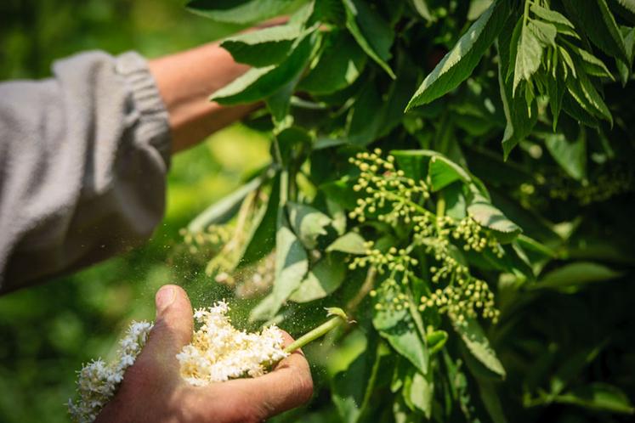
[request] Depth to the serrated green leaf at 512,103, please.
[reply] Roughly 28.0 in.
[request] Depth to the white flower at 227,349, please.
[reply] Roughly 27.6 in.
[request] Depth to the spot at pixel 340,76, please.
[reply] Roughly 35.6 in.
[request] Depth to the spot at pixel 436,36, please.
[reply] Roughly 39.0 in.
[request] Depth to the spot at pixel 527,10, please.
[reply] Roughly 27.6 in.
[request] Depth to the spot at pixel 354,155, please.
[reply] Roughly 35.9 in.
